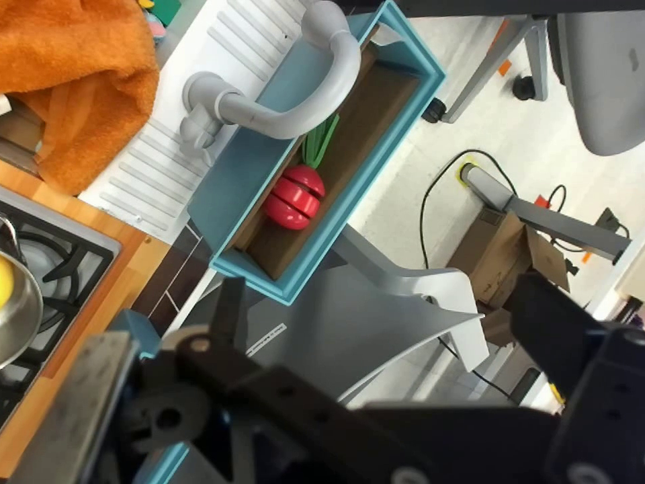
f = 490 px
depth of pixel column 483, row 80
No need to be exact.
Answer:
approximately 129 centimeters
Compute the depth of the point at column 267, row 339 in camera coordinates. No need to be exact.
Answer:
approximately 62 centimeters
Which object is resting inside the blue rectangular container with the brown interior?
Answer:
A red toy vegetable with green stems
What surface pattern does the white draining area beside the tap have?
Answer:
It has a series of parallel raised ridges.
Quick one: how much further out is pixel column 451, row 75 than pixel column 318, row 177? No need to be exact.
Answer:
approximately 89 centimeters
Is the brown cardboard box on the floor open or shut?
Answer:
The cardboard box is open, with its flaps spread outwards.
